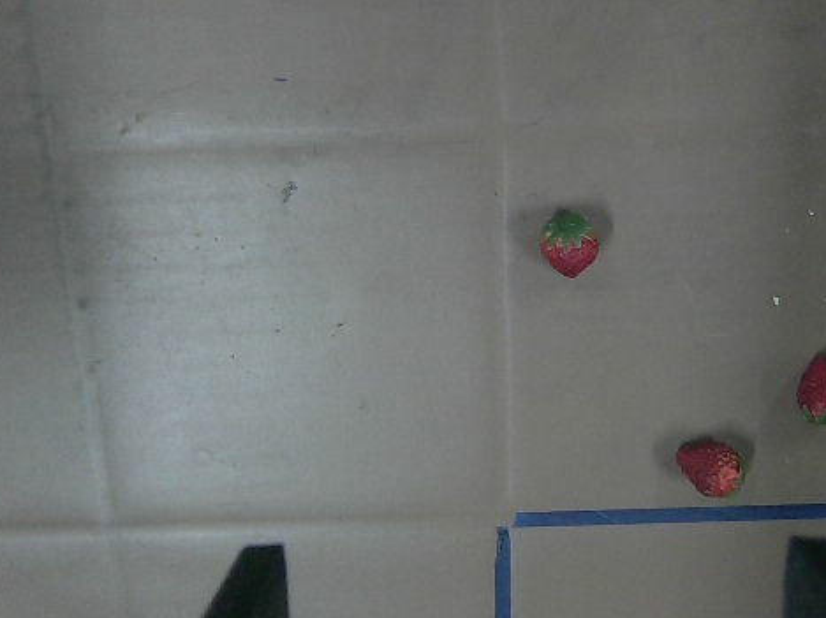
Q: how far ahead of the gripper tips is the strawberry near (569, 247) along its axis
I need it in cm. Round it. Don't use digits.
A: Twenty-nine centimetres
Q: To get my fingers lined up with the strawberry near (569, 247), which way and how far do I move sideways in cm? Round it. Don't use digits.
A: Right four centimetres
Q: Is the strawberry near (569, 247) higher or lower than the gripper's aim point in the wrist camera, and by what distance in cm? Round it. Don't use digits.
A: Up four centimetres
